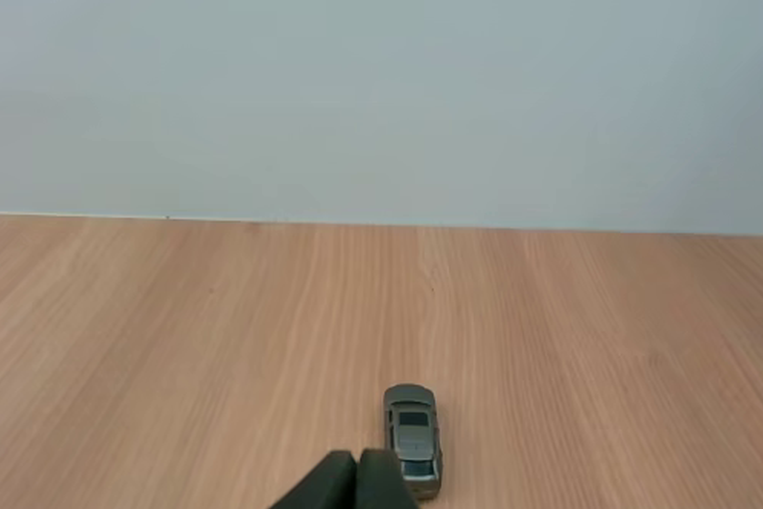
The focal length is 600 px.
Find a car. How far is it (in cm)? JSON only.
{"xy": [412, 436], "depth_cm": 27.0}
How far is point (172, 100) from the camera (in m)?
0.425
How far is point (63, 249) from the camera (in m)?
0.434
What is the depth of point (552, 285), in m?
0.424
